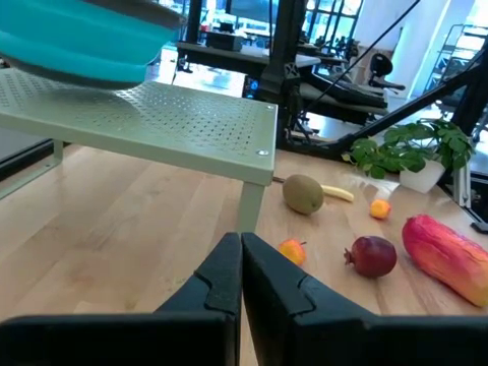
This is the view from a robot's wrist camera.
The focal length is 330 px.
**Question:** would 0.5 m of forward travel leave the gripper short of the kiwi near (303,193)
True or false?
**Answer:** False

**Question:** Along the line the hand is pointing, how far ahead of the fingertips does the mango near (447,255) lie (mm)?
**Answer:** 223 mm

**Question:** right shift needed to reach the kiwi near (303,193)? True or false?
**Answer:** True

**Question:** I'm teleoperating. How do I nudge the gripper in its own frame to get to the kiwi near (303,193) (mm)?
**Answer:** Right 125 mm, then down 115 mm, then forward 344 mm

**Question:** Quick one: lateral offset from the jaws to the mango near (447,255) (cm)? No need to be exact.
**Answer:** Right 26 cm

